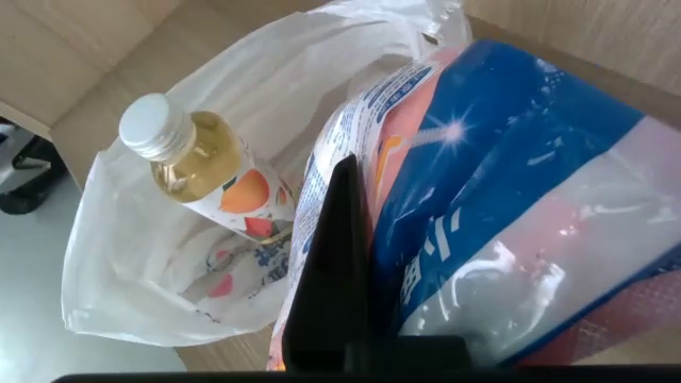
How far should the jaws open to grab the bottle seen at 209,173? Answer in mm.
60

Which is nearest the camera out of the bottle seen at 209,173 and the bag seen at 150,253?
bottle

